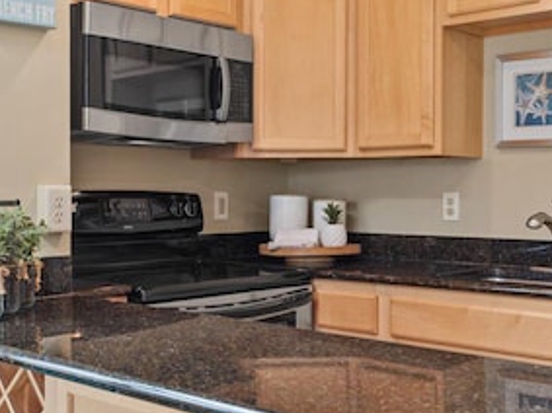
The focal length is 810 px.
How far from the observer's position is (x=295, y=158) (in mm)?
3630

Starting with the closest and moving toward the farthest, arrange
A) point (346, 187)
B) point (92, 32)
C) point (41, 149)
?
point (41, 149) → point (92, 32) → point (346, 187)

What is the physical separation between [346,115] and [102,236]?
113 centimetres

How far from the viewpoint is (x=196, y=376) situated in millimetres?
1269

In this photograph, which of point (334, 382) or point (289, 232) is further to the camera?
point (289, 232)

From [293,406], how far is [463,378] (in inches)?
12.1

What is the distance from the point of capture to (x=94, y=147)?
316 centimetres

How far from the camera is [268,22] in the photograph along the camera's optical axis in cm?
337

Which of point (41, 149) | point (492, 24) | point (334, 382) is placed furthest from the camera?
point (492, 24)

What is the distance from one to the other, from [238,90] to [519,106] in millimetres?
1146

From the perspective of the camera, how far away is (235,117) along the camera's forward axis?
3.28 meters

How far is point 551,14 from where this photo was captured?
9.94 ft

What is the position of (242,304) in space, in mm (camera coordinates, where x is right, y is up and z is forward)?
(-115, -338, 2786)

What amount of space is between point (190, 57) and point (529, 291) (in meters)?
1.49

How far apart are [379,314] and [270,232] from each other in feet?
3.34

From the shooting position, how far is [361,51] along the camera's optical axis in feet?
11.1

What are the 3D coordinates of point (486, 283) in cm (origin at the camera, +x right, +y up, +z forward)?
(72, -26, 278)

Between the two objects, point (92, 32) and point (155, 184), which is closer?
point (92, 32)

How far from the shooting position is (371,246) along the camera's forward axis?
12.3ft

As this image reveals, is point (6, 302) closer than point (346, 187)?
Yes

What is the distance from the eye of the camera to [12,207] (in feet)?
6.97

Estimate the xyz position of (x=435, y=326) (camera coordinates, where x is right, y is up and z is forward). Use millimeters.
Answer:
(558, -418, 2840)

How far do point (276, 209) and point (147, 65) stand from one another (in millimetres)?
1103
